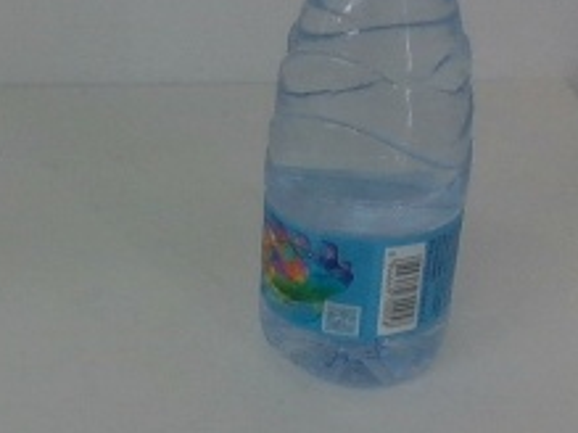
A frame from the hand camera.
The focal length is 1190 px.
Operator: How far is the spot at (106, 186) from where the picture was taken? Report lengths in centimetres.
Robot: 53.4cm
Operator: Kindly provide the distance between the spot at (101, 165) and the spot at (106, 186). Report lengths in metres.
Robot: 0.022m
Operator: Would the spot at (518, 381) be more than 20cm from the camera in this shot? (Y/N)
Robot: Y
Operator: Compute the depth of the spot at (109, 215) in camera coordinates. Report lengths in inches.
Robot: 20.0in
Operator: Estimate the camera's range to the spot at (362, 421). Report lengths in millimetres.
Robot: 395mm
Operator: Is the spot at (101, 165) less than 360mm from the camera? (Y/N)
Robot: N
